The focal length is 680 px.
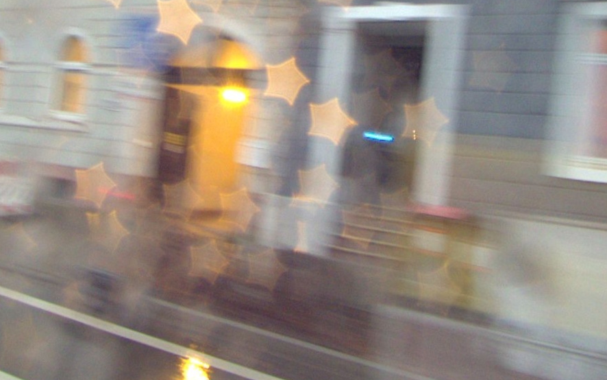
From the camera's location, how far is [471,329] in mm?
6756

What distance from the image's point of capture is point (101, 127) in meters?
13.4

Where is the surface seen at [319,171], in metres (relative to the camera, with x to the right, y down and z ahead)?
(0.24, -0.29, 11.33)

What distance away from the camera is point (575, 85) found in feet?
32.2

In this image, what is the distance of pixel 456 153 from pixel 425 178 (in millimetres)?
575

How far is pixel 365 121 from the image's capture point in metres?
12.2

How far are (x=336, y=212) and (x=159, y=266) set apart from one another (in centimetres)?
465

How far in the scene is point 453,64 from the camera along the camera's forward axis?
10.5m

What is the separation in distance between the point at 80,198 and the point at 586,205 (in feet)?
30.1

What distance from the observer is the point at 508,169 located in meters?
10.1

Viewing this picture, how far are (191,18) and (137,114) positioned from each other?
82.1 inches

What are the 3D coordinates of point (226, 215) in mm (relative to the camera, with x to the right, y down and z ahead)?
(-1822, 586, 15723)

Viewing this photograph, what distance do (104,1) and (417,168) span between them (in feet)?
23.0

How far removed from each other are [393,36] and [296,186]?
310 cm

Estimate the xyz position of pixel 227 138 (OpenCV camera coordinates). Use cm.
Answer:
(-188, -122, 1651)

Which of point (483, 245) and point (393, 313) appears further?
point (483, 245)

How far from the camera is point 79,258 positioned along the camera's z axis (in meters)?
8.60

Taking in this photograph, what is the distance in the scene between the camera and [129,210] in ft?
42.7

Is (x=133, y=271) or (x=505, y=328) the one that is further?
(x=133, y=271)

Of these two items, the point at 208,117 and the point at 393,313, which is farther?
the point at 208,117

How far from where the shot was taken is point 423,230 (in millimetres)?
9889

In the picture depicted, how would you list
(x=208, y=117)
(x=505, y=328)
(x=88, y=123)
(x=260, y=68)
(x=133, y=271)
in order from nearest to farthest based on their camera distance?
1. (x=505, y=328)
2. (x=133, y=271)
3. (x=260, y=68)
4. (x=88, y=123)
5. (x=208, y=117)

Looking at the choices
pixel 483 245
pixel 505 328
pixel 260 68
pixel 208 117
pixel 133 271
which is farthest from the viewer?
pixel 208 117
